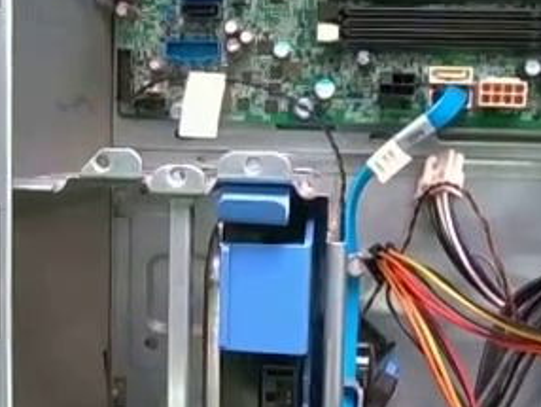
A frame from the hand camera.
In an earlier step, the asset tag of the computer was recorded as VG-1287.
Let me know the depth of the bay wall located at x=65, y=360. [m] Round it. 0.28 metres
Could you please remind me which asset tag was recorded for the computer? The recorded asset tag was VG-1287.
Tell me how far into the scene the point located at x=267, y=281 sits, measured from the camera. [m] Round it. 0.18 metres
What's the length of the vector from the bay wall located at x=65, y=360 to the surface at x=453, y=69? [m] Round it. 0.19 metres
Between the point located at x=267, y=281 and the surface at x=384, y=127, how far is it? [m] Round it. 0.16 metres
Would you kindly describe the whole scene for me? This looks like the inside of an open desktop computer, with a circuit board along the top and a metal frame below it. A blue plastic part sits within the frame, a blue cable runs down beside it, and a bundle of colourful wires lies on the right.
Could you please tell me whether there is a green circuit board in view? Yes, a green circuit board is visible.
